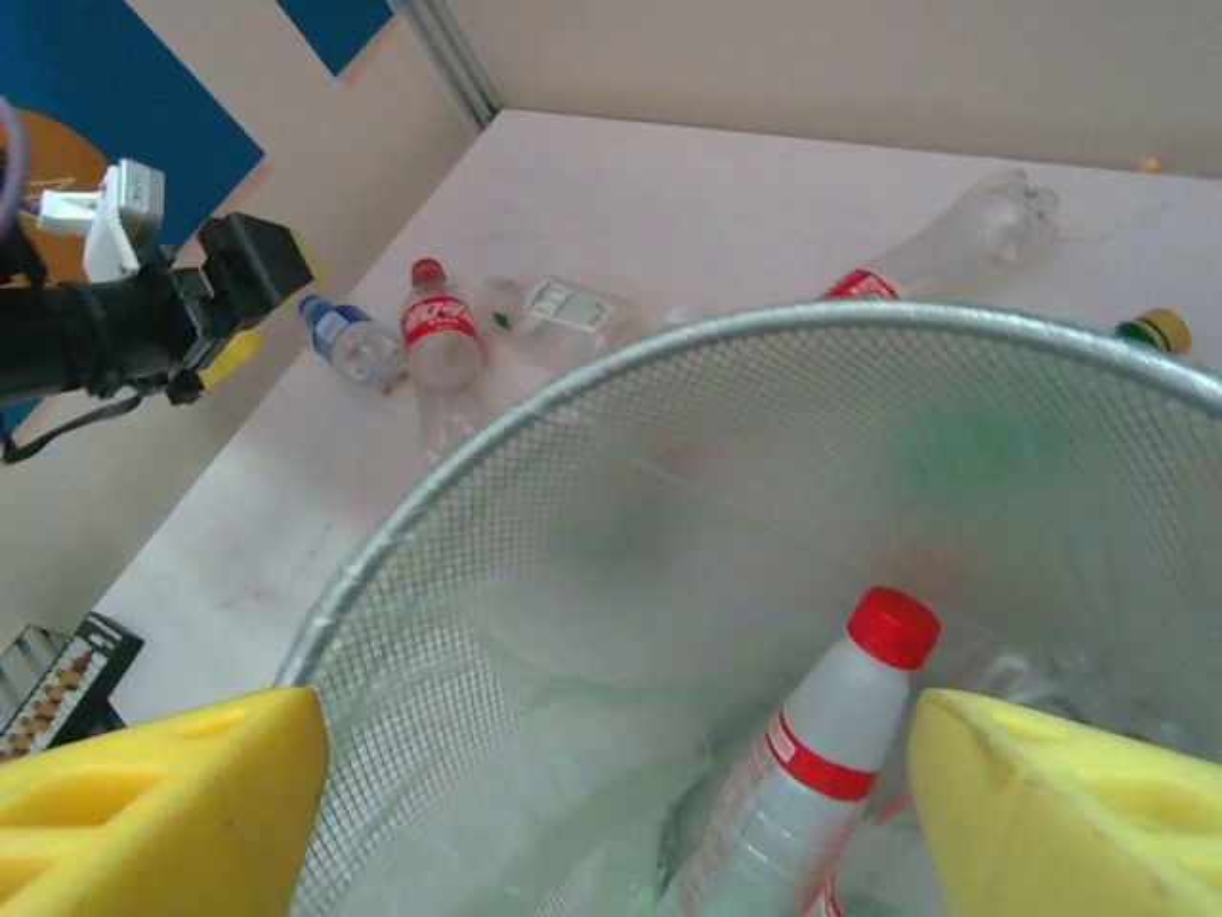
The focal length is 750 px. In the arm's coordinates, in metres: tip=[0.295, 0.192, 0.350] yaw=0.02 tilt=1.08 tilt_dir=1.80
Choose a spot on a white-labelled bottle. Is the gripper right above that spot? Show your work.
White-labelled bottle: at (791, 801)
Where the gripper would land: (838, 865)
Gap right in the picture ≈ -0.015 m
Gap up in the picture ≈ 0.023 m
Picture right, in the arm's axes = (cos(yaw), sin(yaw)) = (cos(0.02), sin(0.02)) = (1.000, 0.020)
Picture up, in the arm's axes = (-sin(yaw), cos(yaw)) = (-0.020, 1.000)
Move = gap right · picture right + gap up · picture up = -0.015 · (1.000, 0.020) + 0.023 · (-0.020, 1.000) = (-0.015, 0.023) m
New position = tip + move = (0.295, 0.192) + (-0.015, 0.023) = (0.280, 0.215) m
Distance to move = √((-0.015)² + 0.023²) = 0.027 m
Lined up (within 0.02 m)? 0.027 ≥ 0.02, so no
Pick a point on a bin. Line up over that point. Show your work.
Bin: at (566, 631)
Where the gripper would land: (838, 865)
Gap right in the picture ≈ -0.074 m
Gap up in the picture ≈ 0.069 m
Picture right, in the arm's axes = (cos(yaw), sin(yaw)) = (cos(0.02), sin(0.02)) = (1.000, 0.020)
Picture up, in the arm's axes = (-sin(yaw), cos(yaw)) = (-0.020, 1.000)
Move = gap right · picture right + gap up · picture up = -0.074 · (1.000, 0.020) + 0.069 · (-0.020, 1.000) = (-0.075, 0.068) m
New position = tip + move = (0.295, 0.192) + (-0.075, 0.068) = (0.220, 0.260) m
Distance to move = √((-0.075)² + 0.068²) = 0.101 m
Lined up before moving (within 0.02 m)? 0.101 ≥ 0.02, so no
